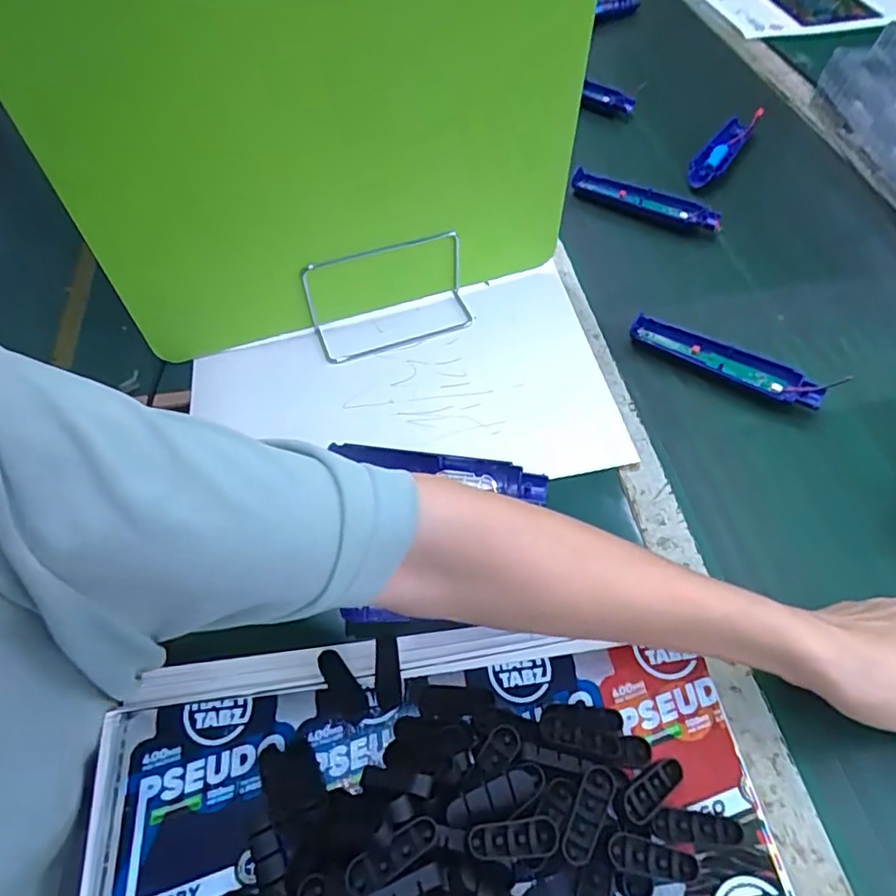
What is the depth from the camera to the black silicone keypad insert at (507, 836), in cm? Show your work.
Edges: (467, 845), (559, 835)
Real size across the line of sight ≈ 4.7 cm
Size in the image = √((559 − 467)² + (845 − 835)²) = 93 px
Focal length ≈ 590 px
Depth = focal length × real size / size in the image = 590 × 4.7 / 93 = 29.8 cm
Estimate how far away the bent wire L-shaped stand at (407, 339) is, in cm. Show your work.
Edges: (310, 317), (460, 280)
Real size across the line of sight ≈ 14.5 cm
Size in the image = √((460 − 310)² + (317 − 280)²) = 154 px
Depth = focal length × real size / size in the image = 590 × 14.5 / 154 = 55.6 cm
